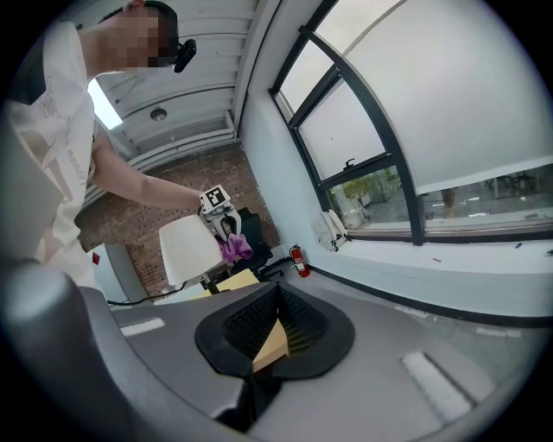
1. From where this photo was taken, how far away is the cloth at [235, 249]? (Unit: mm) Return JSON.
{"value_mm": 407}
2. How far apart are the cloth at [235, 249] and the shade at [189, 250] in real space, point to point? (Unit: mm) Return JSON.
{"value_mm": 140}
3. what is distance of the shade at [189, 250] to the camera
(Unit: mm) Return JSON.
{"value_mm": 318}
4. nearer the camera? the spot at [189, 211] or the spot at [354, 270]
Return JSON.
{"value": "spot at [354, 270]"}
5. Depth to the spot at [325, 137], please. (Unit: mm) Return JSON.
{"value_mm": 1142}
